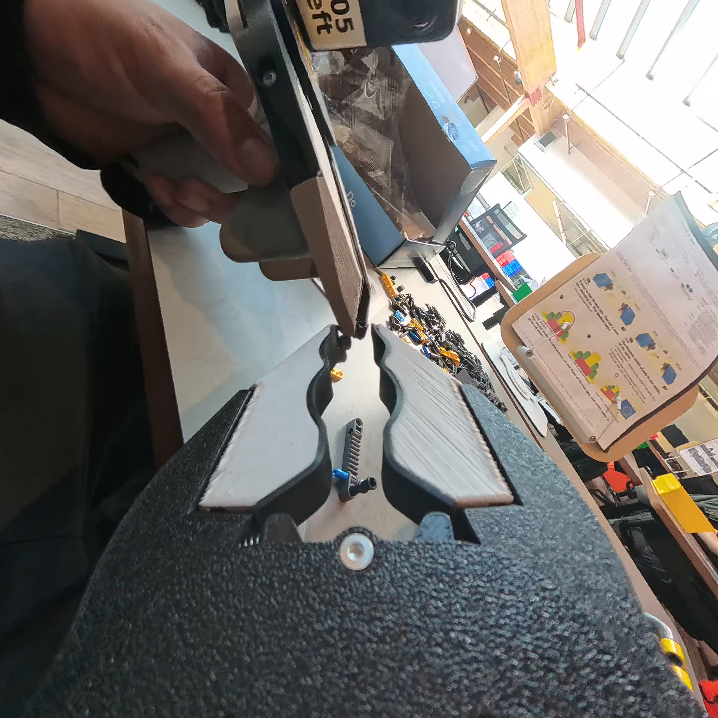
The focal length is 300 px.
which one closer to camera, the surface at x=555, y=72 or the surface at x=433, y=416? Use a full sentence. Of the two, the surface at x=555, y=72 and the surface at x=433, y=416, the one nearest the camera is the surface at x=433, y=416.
Camera-wise, the surface at x=148, y=344 or the surface at x=566, y=600, which is closer? Use a full sentence. When the surface at x=148, y=344 and the surface at x=566, y=600 are compared by distance to the camera, the closer is the surface at x=566, y=600.
What is the depth value of the surface at x=221, y=434 in inches? Use a full sentence. The surface at x=221, y=434 has a depth from the camera of 3.1in.
I'd like to know the distance between the surface at x=555, y=72 and the surface at x=221, y=434. (in inches) Use a full sentence. The distance separating the surface at x=555, y=72 and the surface at x=221, y=434 is roughly 296.2in.
In this photo, does the surface at x=150, y=122 lie less than 8in from the point the shot was taken from? yes
How far from the camera would you say the surface at x=497, y=239 is in inches? Use a full sentence. From where the picture was taken, the surface at x=497, y=239 is about 105.2in away.
